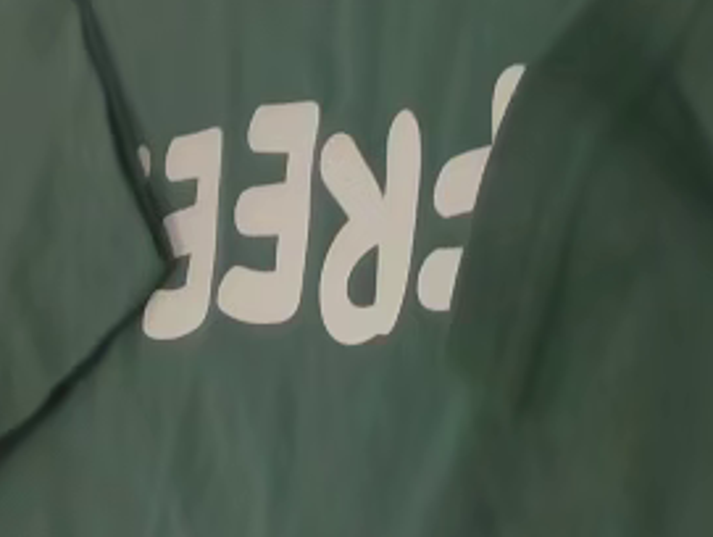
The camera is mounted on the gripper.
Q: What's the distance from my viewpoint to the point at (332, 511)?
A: 13.6 inches
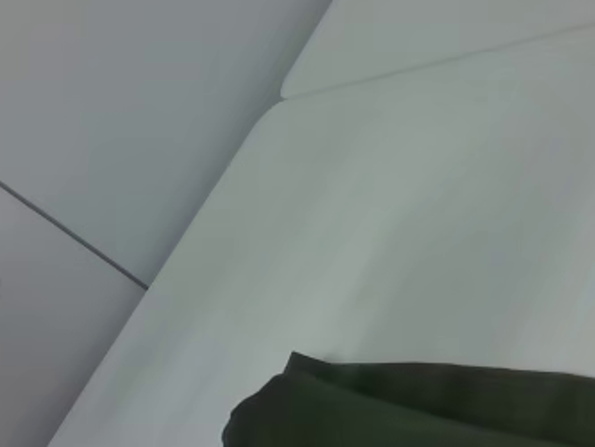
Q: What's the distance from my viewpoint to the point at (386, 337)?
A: 23.7 inches
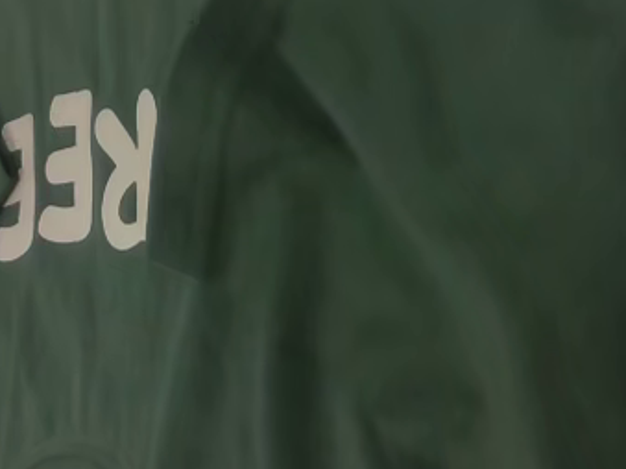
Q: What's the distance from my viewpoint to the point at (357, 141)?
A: 10.7 inches
